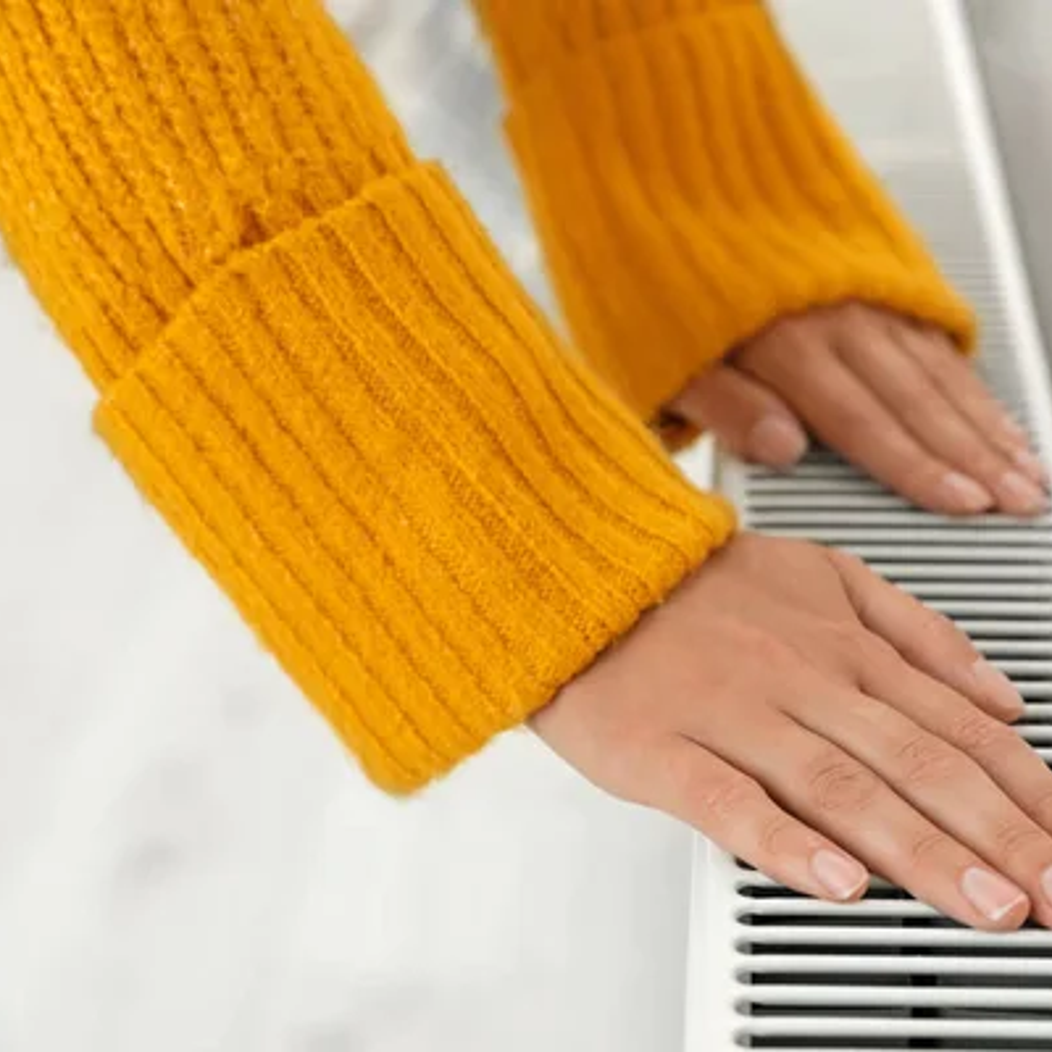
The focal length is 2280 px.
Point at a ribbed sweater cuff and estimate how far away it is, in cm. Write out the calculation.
Location: (403, 477)
Opposite edges: (224, 272), (577, 671)
Span in pixels = √((577 - 224)² + (671 - 272)²) = 533 px
Physical span ≈ 13.0 cm
Distance from the camera = focal length · physical span / span in pixels = 2280 · 13.0 / 533 = 55.6 cm
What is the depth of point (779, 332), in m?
0.703
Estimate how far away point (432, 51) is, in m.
0.817
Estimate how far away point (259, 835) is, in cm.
68.8
